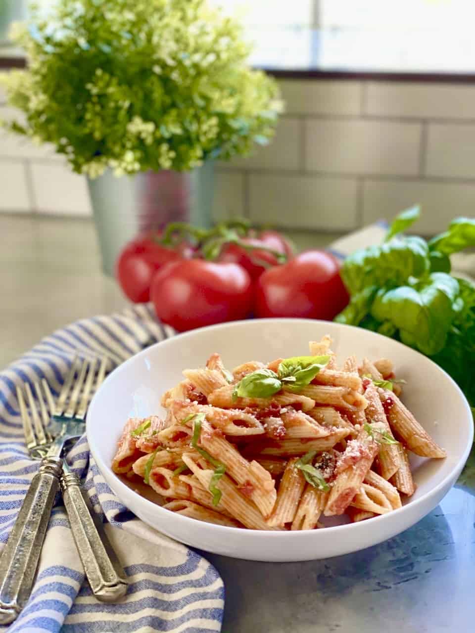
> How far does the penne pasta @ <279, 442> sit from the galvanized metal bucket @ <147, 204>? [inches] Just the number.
14.9
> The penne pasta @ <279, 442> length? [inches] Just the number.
6.9
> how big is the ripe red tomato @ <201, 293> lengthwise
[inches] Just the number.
3.1
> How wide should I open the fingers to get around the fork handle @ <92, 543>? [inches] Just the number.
0.7
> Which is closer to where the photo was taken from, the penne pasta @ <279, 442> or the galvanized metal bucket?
penne pasta
